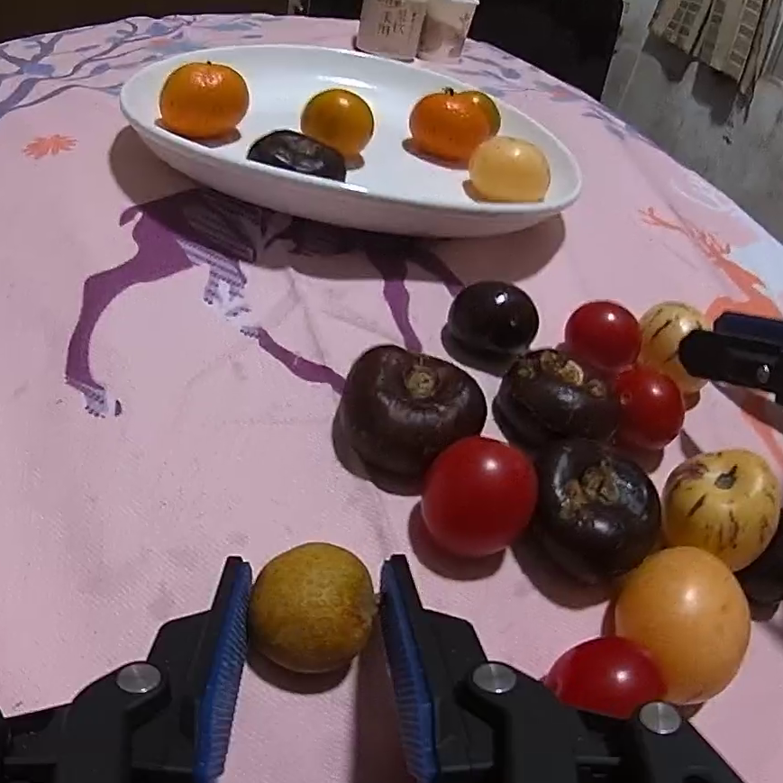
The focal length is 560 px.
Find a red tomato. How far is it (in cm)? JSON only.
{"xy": [479, 489], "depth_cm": 12.5}
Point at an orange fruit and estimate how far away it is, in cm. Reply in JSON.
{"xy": [204, 99], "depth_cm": 23.7}
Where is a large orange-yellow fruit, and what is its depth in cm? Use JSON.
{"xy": [684, 607], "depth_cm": 11.0}
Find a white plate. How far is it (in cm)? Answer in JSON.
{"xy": [368, 196], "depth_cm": 18.5}
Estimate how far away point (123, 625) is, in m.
0.118
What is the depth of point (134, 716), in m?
0.070
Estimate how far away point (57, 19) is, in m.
0.903
